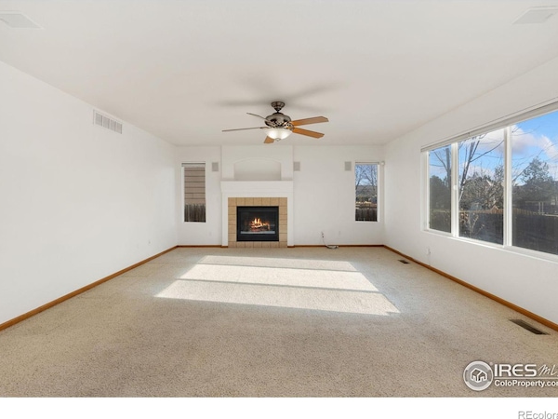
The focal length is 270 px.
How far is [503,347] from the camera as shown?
225 cm

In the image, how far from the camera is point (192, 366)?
6.59 ft

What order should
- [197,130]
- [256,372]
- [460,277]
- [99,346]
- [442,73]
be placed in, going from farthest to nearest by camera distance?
[197,130] > [460,277] > [442,73] > [99,346] > [256,372]

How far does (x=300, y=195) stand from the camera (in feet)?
23.4

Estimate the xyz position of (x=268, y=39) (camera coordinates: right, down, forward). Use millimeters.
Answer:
(-87, -1393, 2250)

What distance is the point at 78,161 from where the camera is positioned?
3.66 meters

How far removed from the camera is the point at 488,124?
11.3ft

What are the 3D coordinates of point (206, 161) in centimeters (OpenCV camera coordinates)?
(-185, -123, 706)

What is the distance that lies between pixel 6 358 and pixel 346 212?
21.1 ft

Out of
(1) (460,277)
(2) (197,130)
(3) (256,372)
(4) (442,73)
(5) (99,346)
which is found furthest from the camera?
(2) (197,130)

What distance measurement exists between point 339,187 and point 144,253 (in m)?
4.80

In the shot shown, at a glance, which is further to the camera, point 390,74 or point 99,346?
point 390,74

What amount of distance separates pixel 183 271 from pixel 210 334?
2488 mm

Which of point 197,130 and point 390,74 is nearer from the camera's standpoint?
point 390,74

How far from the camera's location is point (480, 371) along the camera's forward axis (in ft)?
6.38

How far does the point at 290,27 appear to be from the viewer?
2.10 meters

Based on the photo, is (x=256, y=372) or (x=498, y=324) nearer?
(x=256, y=372)

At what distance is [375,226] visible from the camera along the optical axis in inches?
281

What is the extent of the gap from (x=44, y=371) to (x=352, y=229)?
6339mm

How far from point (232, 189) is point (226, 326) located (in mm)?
4637

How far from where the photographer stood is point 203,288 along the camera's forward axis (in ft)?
12.7

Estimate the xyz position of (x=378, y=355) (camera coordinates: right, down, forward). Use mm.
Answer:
(775, 1138, 2142)

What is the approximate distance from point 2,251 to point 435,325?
14.0 ft
